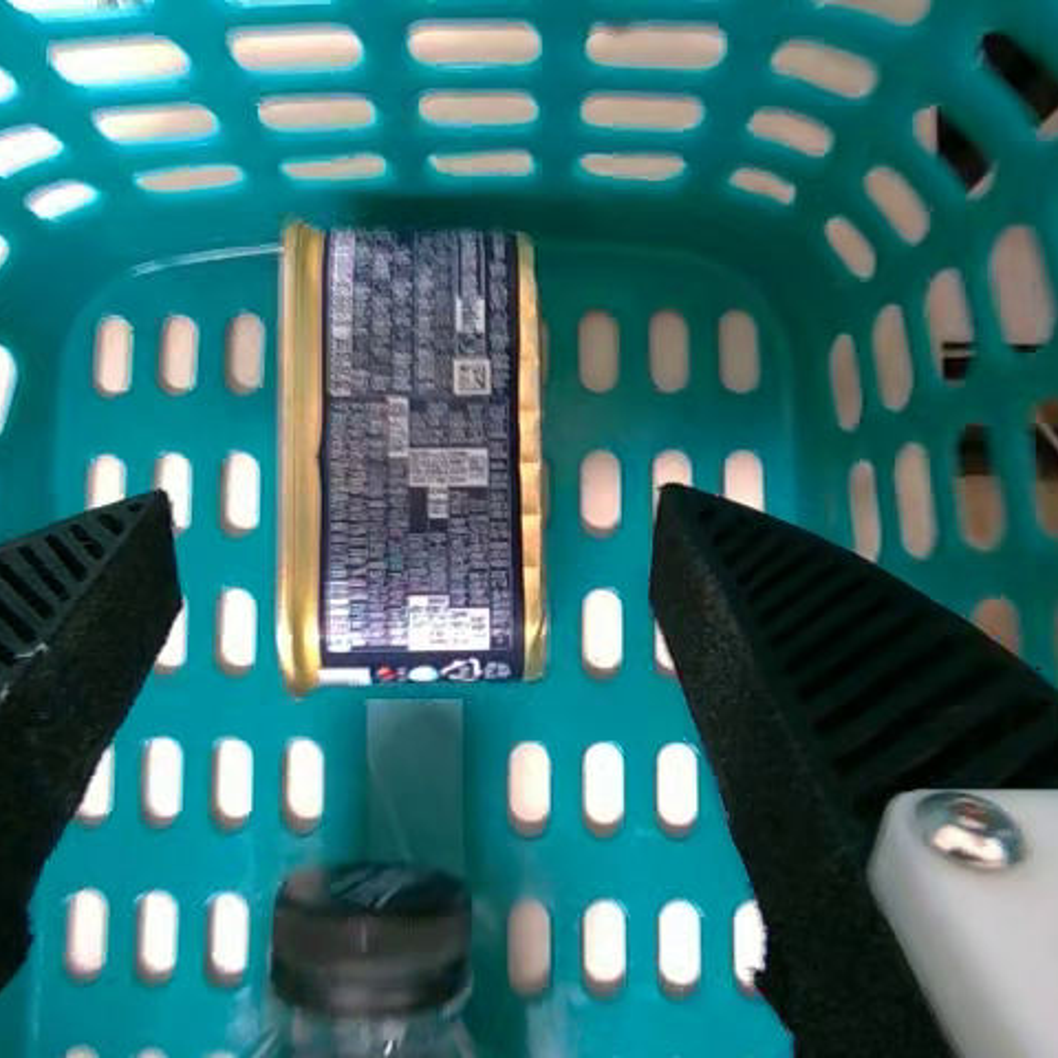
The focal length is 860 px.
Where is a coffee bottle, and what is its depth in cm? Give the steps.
Position in the image: (373, 942)
Edges: (270, 959), (470, 959)
Span in pixels = 470 - 270 = 200 px
Physical span ~ 3.9 cm
Depth = focal length * physical span / span in pixels = 860 * 3.9 / 200 = 16.8 cm
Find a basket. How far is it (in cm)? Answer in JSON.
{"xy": [646, 737], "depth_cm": 21.3}
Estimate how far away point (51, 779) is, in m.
0.098
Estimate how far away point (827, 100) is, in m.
0.166
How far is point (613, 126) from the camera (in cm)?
18.6
